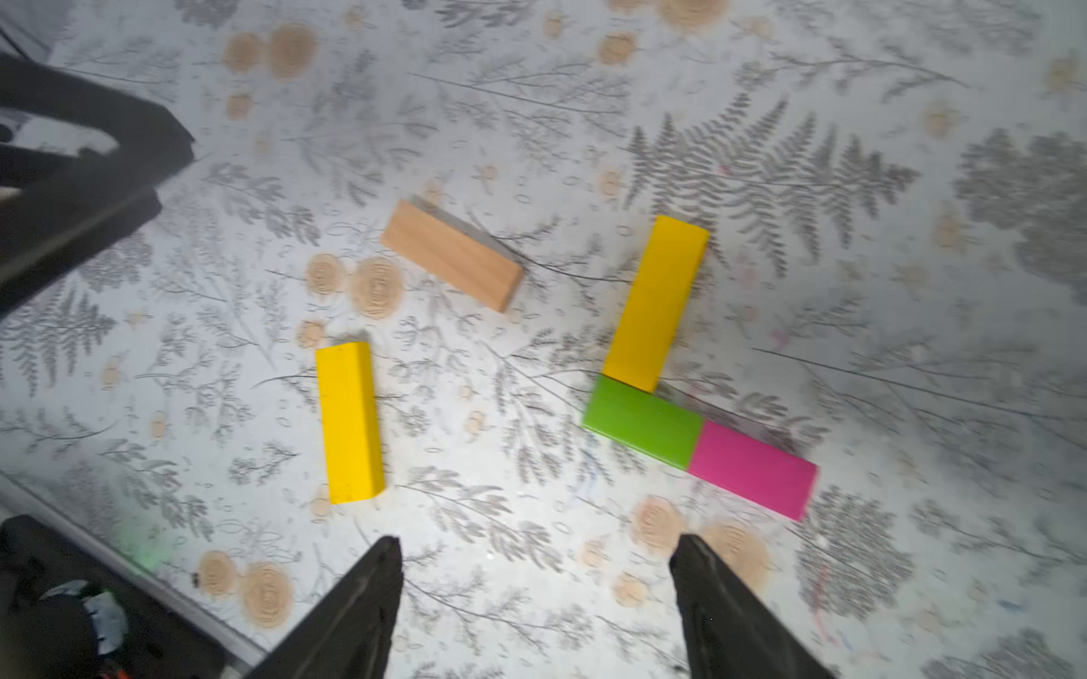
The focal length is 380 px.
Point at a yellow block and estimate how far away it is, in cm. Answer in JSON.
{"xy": [655, 303], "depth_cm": 21.2}
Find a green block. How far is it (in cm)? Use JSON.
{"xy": [644, 429], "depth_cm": 20.9}
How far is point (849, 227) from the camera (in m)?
0.213
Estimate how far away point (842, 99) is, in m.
0.218
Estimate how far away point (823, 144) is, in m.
0.218
